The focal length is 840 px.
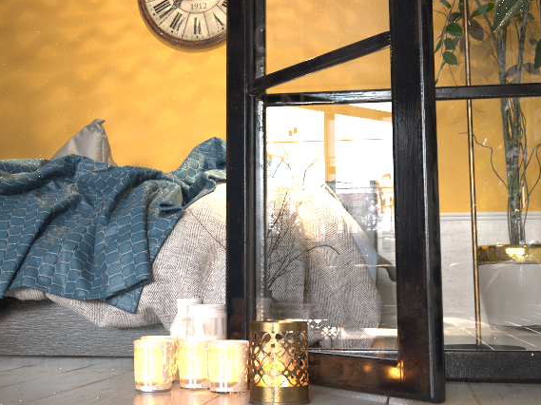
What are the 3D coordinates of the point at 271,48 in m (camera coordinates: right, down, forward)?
(0.00, -0.35, 1.87)

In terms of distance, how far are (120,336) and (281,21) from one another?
1.12 metres

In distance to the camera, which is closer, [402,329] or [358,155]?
[402,329]

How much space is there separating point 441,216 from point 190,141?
9.89 feet

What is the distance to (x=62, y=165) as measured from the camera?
8.97ft

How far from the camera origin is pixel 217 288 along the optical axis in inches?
89.9

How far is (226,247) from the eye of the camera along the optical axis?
77.0 inches

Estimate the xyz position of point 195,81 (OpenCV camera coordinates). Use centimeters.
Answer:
(-43, -69, 478)

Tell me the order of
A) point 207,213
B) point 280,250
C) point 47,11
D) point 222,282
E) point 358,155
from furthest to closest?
point 47,11 > point 207,213 > point 222,282 > point 280,250 > point 358,155

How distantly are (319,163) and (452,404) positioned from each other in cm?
53

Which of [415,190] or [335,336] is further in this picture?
[335,336]

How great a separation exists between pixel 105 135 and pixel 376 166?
102 inches

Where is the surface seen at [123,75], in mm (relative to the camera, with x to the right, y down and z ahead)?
(-859, -740, 4858)

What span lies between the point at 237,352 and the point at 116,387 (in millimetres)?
295

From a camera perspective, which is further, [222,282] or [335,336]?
[222,282]

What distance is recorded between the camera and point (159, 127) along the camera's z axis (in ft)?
15.7

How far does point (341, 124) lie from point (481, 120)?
40 cm

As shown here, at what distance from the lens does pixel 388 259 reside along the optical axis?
1.53 metres

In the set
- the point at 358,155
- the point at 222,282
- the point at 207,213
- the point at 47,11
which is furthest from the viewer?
the point at 47,11

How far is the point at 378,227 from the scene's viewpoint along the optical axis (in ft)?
5.10

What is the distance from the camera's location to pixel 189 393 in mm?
1641

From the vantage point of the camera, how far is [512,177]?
1862mm

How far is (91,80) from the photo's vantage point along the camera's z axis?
192 inches
